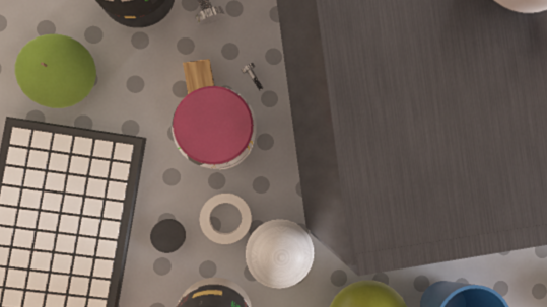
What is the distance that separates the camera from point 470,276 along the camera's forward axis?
0.66 m

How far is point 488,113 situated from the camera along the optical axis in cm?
38.0

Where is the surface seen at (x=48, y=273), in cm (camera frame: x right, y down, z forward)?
(-21.3, 11.4, 62.4)

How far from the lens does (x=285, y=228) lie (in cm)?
59.6

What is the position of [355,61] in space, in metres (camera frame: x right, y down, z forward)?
(0.050, -0.057, 0.377)

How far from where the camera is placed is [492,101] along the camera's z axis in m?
0.38

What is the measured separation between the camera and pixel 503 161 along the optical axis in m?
0.38

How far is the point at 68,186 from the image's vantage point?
2.049 feet

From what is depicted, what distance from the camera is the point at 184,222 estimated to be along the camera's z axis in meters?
0.65

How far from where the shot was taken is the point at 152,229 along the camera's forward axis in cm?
63.3

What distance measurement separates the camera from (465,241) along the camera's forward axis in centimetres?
37.6
